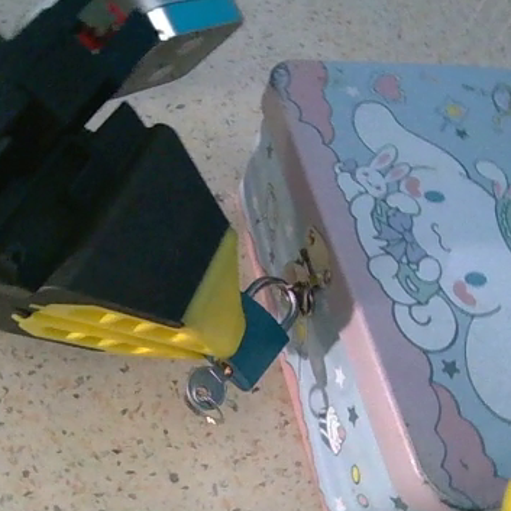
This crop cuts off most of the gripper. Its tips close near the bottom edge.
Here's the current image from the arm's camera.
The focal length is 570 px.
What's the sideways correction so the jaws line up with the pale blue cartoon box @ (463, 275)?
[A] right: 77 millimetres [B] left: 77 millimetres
[A] right: 77 millimetres
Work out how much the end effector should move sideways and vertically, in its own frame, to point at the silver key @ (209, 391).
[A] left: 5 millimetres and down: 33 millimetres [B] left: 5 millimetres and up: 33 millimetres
[A] left: 5 millimetres and down: 33 millimetres
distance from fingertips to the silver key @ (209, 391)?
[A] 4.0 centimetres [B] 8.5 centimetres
[B] 8.5 centimetres
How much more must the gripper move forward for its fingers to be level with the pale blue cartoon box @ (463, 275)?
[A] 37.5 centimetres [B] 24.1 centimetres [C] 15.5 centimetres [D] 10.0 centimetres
[D] 10.0 centimetres
